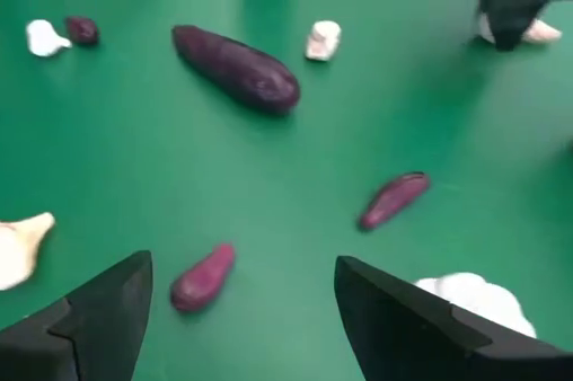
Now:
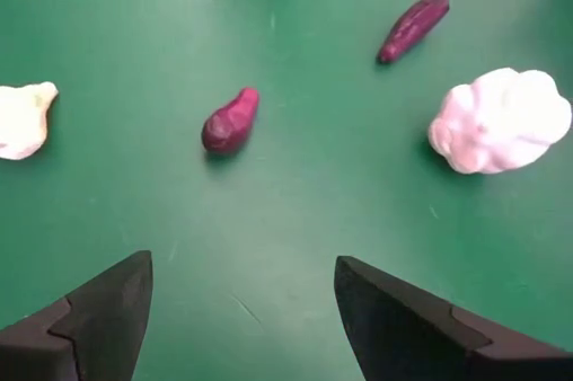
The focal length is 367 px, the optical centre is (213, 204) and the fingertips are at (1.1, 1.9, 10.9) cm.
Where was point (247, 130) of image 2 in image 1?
[220, 286]
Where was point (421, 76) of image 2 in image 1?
[400, 246]
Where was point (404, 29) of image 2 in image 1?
[384, 202]
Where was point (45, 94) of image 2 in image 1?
[40, 228]
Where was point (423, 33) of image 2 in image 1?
[403, 206]
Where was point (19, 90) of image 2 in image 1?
[14, 229]
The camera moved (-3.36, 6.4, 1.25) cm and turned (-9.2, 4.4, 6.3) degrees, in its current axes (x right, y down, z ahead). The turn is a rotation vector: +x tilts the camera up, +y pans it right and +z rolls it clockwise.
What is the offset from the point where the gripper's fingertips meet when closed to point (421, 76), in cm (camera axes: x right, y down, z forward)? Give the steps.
Match in image 1: (400, 246)
Lens distortion: small
Without the rotation = (400, 246) rotated by (9.2, -4.4, -6.3) degrees = (366, 168)
Shift in y = 168 - 76 = 92 px
Pixels from centre = 168 - 204 = -36 px
Depth = (focal length · move down - pixels from centre · move ahead) / shift = (367 · 6.4 - (-36) · 1.25) / 92 = (2348.8 - (-45)) / 92 = 2393.8 / 92 = 26.0 cm
Right of the camera ≈ 14.8 cm
Down from the camera ≈ -9.3 cm
From the fingertips = (right, down, depth) - fingertips = (14.8, -9.3, 26.0) - (1.1, 1.9, 10.9) = (13.7, -11.2, 15.1) cm
Is that point where the fingertips would close? no
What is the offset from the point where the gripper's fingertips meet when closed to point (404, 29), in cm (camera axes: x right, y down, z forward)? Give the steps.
Match in image 1: (384, 202)
Lens distortion: small
Without the rotation = (384, 202) rotated by (9.2, -4.4, -6.3) degrees = (349, 127)
Shift in y = 127 - 29 = 98 px
Pixels from centre = 127 - 204 = -77 px
Depth = (focal length · move down - pixels from centre · move ahead) / shift = (367 · 6.4 - (-77) · 1.25) / 98 = (2348.8 - (-96.25)) / 98 = 2445.05 / 98 = 24.9 cm
Right of the camera ≈ 13.1 cm
Down from the camera ≈ -12.1 cm
From the fingertips = (right, down, depth) - fingertips = (13.1, -12.1, 24.9) - (1.1, 1.9, 10.9) = (12.0, -14.0, 14.0) cm
Is that point where the fingertips would close? no
